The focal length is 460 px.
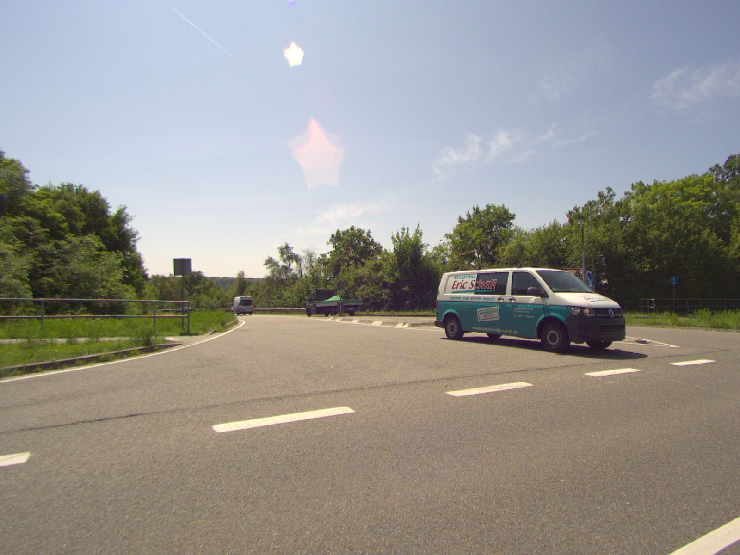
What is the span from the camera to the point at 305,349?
983 cm

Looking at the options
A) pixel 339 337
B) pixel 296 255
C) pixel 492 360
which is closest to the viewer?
pixel 492 360

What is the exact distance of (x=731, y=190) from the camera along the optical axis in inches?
1519

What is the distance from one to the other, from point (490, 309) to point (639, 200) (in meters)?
30.5

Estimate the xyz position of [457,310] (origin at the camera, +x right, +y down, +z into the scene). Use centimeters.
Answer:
(246, 89, 1270)

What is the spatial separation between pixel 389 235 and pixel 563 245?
47.6 feet

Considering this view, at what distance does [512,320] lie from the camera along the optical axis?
36.2 feet

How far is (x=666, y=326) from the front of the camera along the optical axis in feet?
54.9

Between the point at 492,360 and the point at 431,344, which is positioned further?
the point at 431,344

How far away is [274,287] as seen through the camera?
72.2 meters

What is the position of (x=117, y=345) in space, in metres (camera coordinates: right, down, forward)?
(-5.48, 1.41, 9.97)

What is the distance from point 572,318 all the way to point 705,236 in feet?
102

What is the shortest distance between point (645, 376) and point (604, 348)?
314cm

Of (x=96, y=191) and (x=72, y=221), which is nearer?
(x=72, y=221)

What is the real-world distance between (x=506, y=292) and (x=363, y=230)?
4689 cm

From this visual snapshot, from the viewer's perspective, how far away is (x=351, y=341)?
37.2ft

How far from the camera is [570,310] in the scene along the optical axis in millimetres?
9676

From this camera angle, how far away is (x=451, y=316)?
12939mm

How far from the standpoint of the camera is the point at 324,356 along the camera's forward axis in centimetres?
879

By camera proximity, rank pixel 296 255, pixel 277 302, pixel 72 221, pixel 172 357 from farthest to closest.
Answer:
pixel 296 255 → pixel 277 302 → pixel 72 221 → pixel 172 357

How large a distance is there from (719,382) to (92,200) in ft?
146

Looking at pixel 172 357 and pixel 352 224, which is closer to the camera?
pixel 172 357

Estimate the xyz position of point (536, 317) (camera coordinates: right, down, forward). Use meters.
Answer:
(3.86, 0.88, 10.45)
